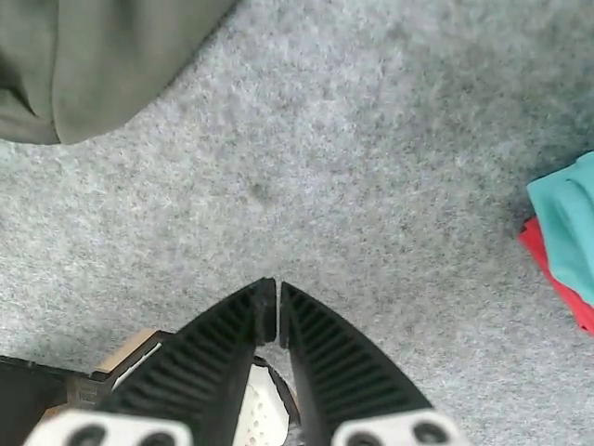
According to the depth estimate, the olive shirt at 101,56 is 159 mm from the camera.
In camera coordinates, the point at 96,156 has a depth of 185 mm.
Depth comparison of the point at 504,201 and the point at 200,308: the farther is the point at 200,308.
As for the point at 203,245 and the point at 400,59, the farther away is the point at 203,245.
